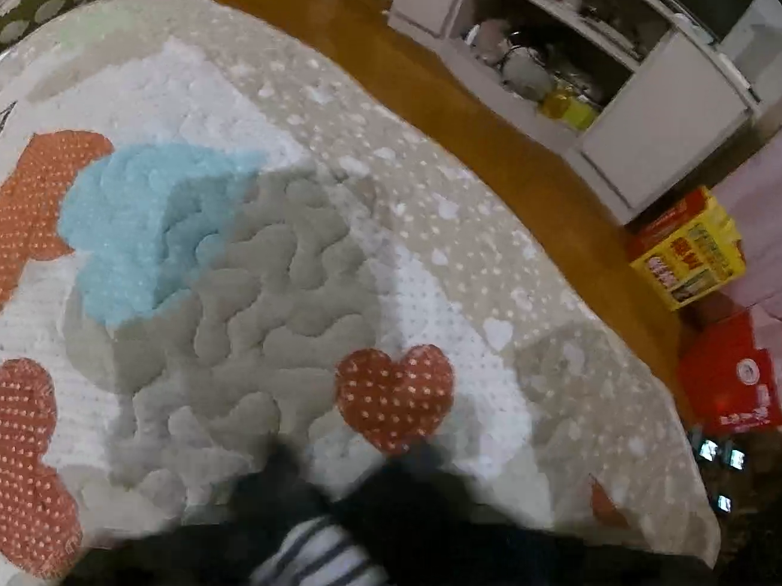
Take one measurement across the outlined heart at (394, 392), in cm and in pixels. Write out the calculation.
Physical size ≈ 3.3 cm
Edge pixels: (392, 359), (399, 450)
Apparent size = √((399 - 392)² + (450 - 359)²) = 91 px
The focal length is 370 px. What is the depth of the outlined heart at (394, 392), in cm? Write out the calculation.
Depth = focal length × physical size / apparent size = 370 × 3.3 / 91 = 13.4 cm
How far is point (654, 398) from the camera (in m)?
0.160
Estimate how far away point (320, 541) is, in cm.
10.7
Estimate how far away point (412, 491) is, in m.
0.121
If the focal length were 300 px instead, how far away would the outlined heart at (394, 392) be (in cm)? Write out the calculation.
Depth = focal length × physical size / apparent size = 300 × 3.3 / 91 = 10.9 cm
